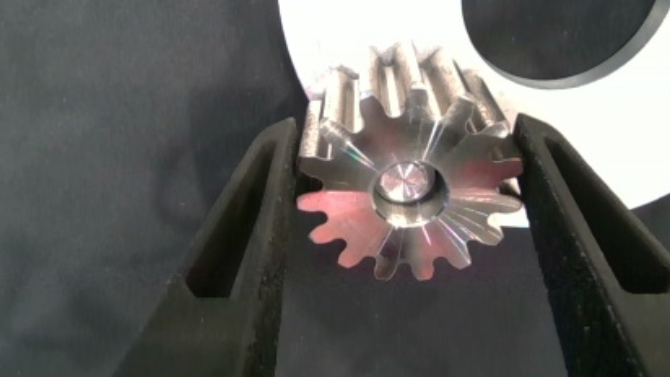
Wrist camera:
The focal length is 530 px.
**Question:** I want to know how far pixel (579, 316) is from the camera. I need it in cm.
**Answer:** 8.3

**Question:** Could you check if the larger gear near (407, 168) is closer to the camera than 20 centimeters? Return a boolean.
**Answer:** true

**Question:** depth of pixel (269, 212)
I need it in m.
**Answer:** 0.093

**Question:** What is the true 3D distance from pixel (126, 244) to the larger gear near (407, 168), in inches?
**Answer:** 4.2

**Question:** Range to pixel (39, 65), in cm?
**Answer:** 14.5

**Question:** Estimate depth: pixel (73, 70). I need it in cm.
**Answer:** 14.5

